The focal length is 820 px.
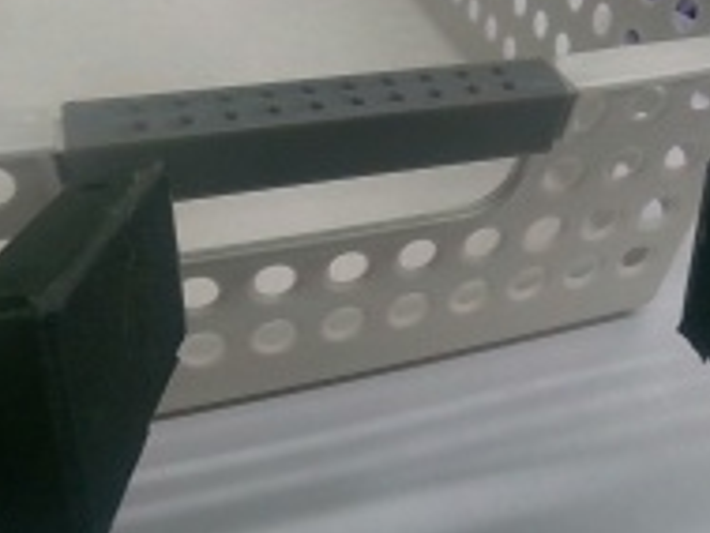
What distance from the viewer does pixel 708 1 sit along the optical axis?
0.588 feet

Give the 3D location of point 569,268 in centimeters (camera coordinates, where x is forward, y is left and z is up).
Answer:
(18.6, -5.0, -0.1)

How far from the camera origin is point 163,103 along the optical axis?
0.119m

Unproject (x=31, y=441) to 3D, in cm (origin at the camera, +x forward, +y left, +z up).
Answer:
(7.6, 3.0, -1.6)

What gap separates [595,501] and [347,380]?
6.1cm

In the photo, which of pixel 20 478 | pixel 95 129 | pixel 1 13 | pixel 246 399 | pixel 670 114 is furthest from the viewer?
pixel 1 13

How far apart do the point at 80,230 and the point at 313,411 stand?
10.4 centimetres

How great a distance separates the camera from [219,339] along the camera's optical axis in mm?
165

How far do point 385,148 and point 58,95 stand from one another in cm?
18.2

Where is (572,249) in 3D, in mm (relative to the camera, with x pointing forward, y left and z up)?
(182, -49, 4)

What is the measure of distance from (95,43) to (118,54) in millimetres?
12

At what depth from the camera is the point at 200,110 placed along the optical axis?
119mm

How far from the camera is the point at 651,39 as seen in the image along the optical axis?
19.8cm

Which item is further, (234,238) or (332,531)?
(234,238)

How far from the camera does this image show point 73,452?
0.077 m

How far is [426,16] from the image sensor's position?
0.327 m

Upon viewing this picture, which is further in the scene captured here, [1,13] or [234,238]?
[1,13]

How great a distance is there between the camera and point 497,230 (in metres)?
0.170

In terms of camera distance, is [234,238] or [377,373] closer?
[377,373]

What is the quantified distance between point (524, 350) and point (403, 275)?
50 mm

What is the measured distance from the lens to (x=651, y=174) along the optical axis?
0.561ft

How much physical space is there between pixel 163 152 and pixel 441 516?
9.5cm

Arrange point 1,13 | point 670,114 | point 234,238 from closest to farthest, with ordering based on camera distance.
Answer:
point 670,114
point 234,238
point 1,13
